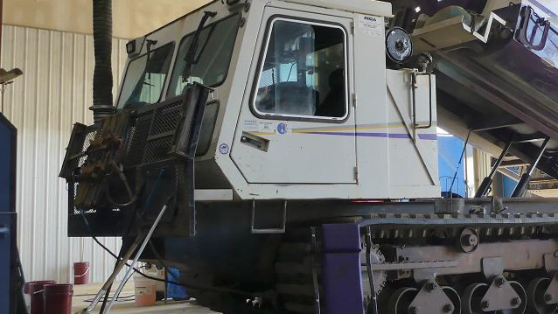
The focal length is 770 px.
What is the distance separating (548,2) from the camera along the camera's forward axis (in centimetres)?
715

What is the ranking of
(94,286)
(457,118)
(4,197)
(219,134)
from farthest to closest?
1. (94,286)
2. (457,118)
3. (219,134)
4. (4,197)

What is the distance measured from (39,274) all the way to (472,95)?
10338 mm

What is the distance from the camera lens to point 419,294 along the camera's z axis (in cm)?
679

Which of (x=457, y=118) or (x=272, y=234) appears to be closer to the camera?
(x=272, y=234)

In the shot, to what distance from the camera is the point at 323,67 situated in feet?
20.3

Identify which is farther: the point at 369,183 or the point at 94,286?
the point at 94,286

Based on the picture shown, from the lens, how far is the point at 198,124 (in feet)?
18.1

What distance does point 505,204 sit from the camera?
24.0ft

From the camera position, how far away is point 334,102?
618 cm

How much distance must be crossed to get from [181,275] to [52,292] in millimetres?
2337

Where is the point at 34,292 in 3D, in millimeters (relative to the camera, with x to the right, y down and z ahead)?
(-3025, 1678, 9838)

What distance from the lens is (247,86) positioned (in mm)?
5825

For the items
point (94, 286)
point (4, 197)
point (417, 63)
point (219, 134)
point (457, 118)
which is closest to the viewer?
point (4, 197)

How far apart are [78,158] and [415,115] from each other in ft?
9.86

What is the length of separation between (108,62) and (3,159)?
3117 millimetres

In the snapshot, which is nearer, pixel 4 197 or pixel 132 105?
pixel 4 197

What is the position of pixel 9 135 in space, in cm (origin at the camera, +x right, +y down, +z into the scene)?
(-165, -14, 482)

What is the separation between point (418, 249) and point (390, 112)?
4.26ft

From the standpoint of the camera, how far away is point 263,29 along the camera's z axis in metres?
5.96

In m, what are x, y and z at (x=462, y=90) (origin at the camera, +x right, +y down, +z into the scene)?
(1.91, -0.69, 7.88)

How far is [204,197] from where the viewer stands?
5.56m

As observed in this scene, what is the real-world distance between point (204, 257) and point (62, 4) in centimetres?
1093
